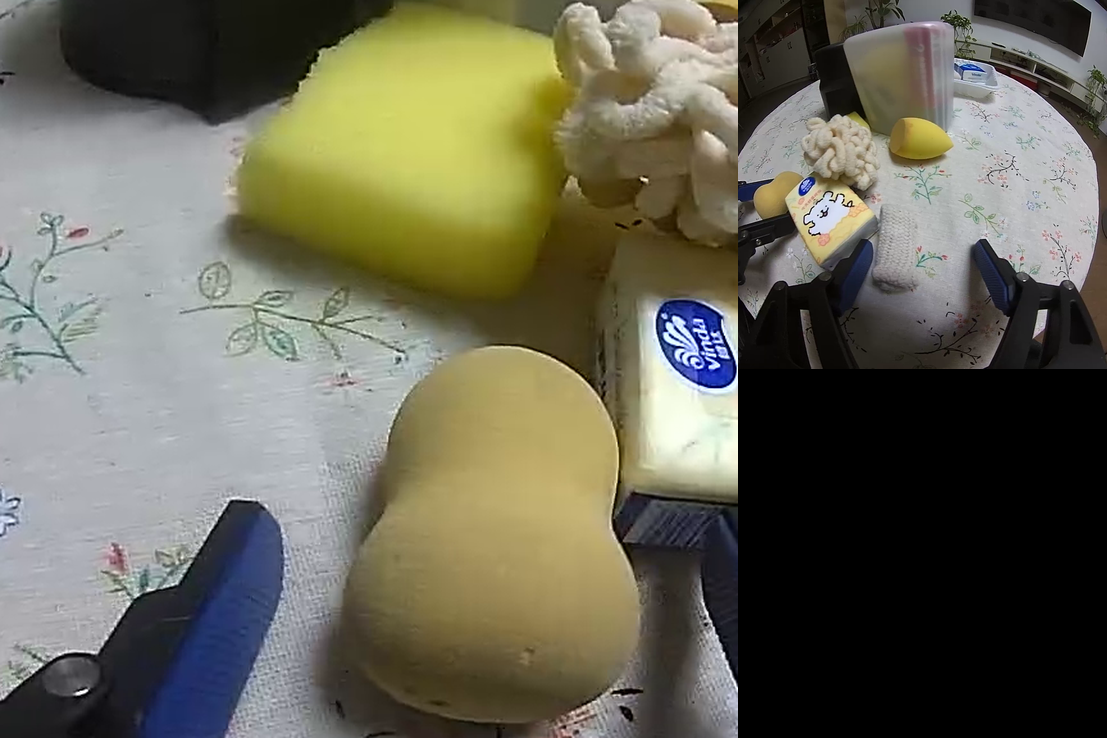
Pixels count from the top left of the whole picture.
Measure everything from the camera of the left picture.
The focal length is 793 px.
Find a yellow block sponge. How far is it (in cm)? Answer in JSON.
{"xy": [407, 180], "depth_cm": 14.0}
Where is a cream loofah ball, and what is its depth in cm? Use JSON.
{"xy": [727, 141], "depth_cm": 11.2}
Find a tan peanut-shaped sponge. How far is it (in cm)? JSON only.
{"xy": [496, 538], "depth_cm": 9.1}
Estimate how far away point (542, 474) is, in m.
0.100
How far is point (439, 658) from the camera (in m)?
0.088
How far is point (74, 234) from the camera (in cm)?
15.1
